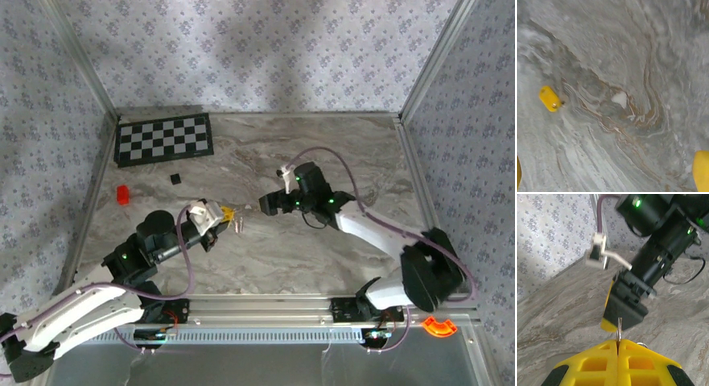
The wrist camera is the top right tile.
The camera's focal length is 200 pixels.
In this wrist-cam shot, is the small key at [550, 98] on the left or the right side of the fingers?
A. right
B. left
B.

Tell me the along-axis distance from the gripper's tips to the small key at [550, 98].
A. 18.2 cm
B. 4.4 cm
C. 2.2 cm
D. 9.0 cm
A.

